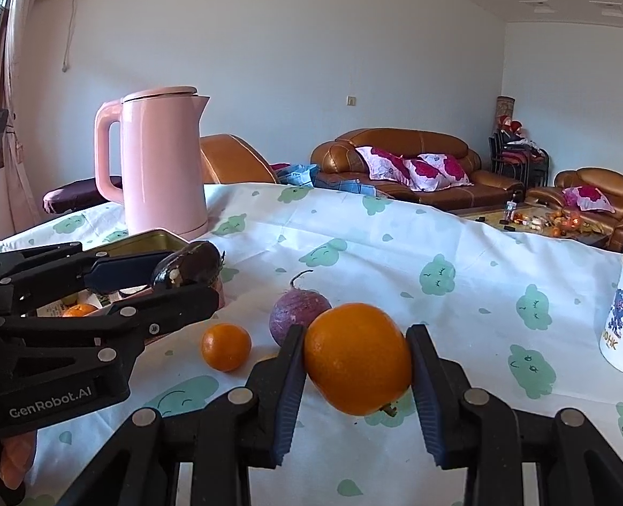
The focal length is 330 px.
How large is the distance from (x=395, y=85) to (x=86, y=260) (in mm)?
3438

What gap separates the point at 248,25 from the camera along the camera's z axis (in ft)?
7.137

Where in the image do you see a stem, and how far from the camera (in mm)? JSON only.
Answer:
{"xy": [296, 277], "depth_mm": 375}

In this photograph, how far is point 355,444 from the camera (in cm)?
17.5

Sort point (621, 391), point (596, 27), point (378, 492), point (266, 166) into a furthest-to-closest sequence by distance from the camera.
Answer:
point (596, 27)
point (266, 166)
point (621, 391)
point (378, 492)

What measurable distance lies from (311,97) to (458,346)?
2.808 meters

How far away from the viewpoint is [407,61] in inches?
115.11

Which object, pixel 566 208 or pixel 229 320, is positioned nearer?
pixel 229 320

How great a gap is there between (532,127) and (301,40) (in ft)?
10.463

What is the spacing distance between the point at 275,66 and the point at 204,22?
73.2 cm

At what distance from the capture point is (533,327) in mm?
271

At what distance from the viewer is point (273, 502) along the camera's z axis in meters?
0.137

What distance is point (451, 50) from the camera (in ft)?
10.186

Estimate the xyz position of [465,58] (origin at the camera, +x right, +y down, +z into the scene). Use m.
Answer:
(1.832, -2.439, 3.230)

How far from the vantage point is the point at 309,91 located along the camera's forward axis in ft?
8.640

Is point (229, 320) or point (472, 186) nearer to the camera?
point (229, 320)

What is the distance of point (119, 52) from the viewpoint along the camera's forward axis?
5.950 ft

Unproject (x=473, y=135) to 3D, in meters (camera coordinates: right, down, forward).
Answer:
(2.072, -1.541, 3.695)
